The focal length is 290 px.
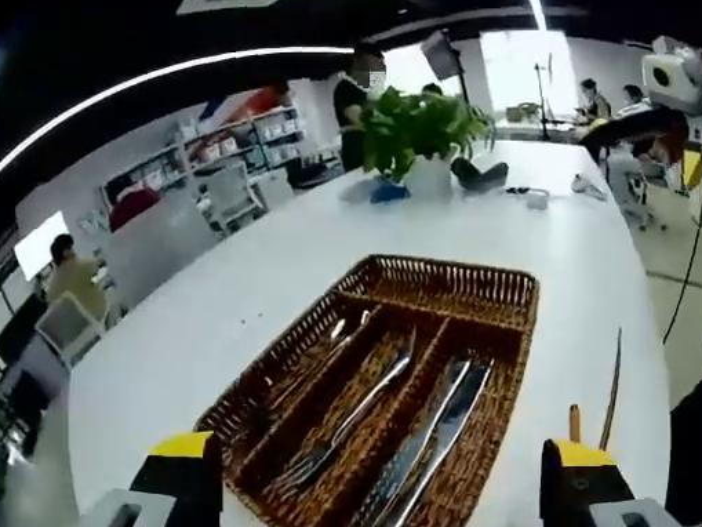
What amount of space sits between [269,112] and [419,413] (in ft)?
16.588

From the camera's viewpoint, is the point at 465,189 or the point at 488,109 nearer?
the point at 465,189

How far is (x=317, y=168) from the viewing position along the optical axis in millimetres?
2164

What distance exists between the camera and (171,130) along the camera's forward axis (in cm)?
336.9

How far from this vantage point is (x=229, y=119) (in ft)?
12.765

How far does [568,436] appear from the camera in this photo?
0.169 metres

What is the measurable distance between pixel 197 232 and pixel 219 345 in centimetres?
74.4

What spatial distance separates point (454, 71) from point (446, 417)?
2239 mm

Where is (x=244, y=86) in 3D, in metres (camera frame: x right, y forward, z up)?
(-1.769, 3.856, 2.881)

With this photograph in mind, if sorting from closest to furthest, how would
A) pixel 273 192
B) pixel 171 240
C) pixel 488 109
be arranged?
pixel 171 240, pixel 273 192, pixel 488 109

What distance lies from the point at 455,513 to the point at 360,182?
1.135 metres

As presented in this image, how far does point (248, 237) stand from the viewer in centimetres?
91.7

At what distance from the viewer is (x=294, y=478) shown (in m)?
0.205

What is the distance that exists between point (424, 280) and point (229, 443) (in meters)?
0.324

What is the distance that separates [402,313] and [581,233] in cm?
42.8

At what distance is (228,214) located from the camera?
102.41 inches

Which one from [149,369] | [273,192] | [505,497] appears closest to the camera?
[505,497]

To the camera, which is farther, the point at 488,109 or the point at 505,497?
the point at 488,109

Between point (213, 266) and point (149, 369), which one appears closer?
point (149, 369)

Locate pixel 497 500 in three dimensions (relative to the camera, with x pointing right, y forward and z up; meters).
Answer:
(0.110, 0.150, -0.183)

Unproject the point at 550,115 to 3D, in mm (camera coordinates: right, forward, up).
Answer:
(2202, 2463, 1816)

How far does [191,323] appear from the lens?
0.535 metres

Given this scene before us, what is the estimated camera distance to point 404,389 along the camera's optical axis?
0.750 feet
